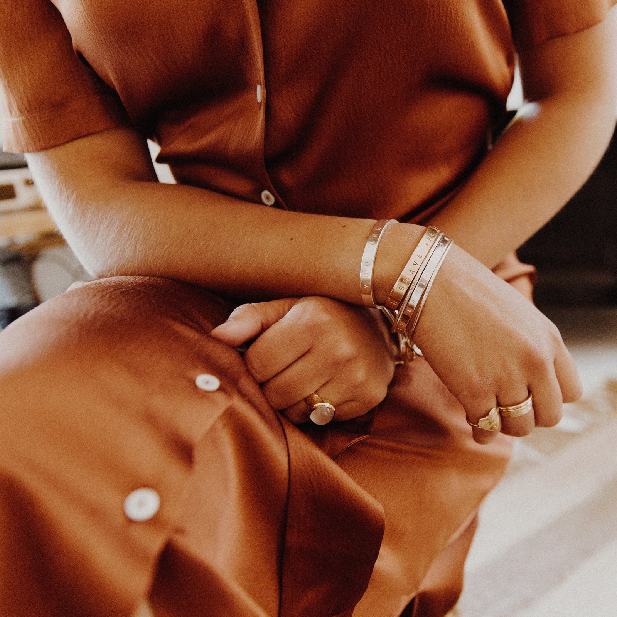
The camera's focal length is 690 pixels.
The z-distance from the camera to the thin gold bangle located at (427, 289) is 38.0 cm.
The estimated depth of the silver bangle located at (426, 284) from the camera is 37.9 cm.
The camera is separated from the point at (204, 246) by 40.6 cm.
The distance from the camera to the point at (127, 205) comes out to 41.8 cm.
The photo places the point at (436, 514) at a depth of 41.5 cm.
